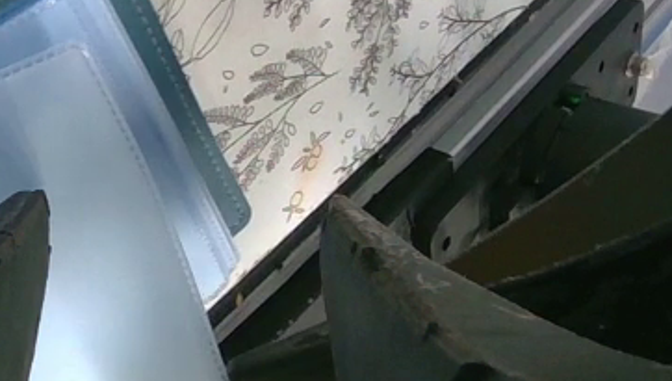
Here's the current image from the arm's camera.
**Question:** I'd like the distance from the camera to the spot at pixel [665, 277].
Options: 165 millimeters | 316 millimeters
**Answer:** 165 millimeters

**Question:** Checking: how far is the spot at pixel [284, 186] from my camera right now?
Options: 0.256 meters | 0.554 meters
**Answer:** 0.256 meters

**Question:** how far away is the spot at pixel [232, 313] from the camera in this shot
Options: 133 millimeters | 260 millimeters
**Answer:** 260 millimeters

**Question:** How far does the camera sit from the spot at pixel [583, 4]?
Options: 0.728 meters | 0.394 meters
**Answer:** 0.394 meters

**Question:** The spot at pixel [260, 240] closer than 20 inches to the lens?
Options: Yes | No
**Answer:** Yes

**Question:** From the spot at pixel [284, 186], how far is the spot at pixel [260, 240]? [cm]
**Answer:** 1.9 centimeters

